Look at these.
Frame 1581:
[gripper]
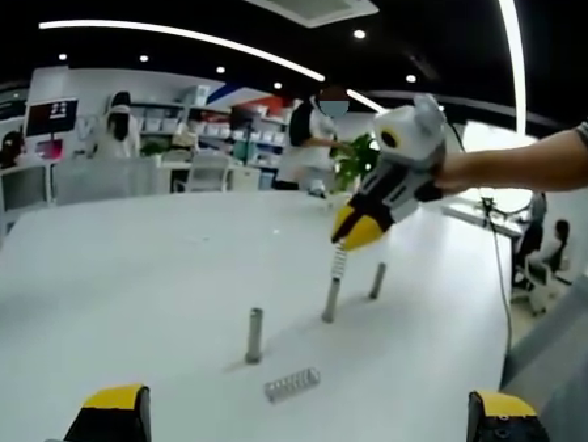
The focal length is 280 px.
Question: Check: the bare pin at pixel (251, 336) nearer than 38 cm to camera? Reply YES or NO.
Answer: YES

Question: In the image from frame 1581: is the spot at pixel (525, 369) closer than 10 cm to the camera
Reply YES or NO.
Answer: NO

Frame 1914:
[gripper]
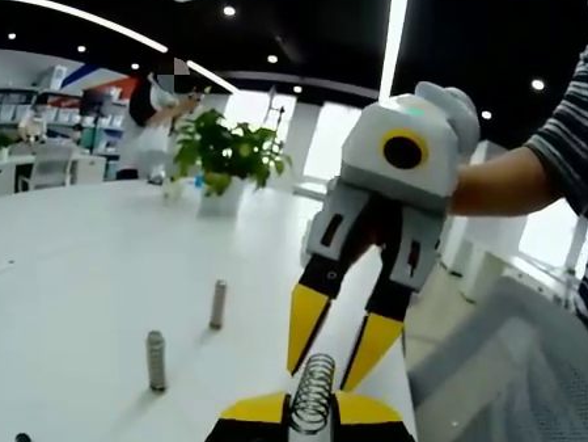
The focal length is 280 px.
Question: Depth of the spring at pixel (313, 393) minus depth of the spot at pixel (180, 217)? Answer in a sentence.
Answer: Depth difference is -62.9 cm.

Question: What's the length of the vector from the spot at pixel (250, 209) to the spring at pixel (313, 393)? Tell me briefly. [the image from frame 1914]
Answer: Roughly 103.1 cm.

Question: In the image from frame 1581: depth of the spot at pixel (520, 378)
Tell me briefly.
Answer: 23.6 cm.

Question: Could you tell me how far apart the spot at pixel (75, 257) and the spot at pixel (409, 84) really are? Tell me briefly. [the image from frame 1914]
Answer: Estimated: 460.5 cm.

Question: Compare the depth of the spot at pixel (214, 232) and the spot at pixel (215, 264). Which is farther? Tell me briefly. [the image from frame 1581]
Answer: Probably the spot at pixel (214, 232).

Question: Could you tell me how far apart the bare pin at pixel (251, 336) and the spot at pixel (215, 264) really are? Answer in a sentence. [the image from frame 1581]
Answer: I get 25.3 cm.

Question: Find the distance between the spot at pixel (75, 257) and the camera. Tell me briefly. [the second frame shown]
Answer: 35.2 cm, roughly.

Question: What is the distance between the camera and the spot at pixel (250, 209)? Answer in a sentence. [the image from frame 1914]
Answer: It's roughly 110.8 cm from the lens.

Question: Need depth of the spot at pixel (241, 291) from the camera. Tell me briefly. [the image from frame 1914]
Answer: About 39.6 cm from the camera.

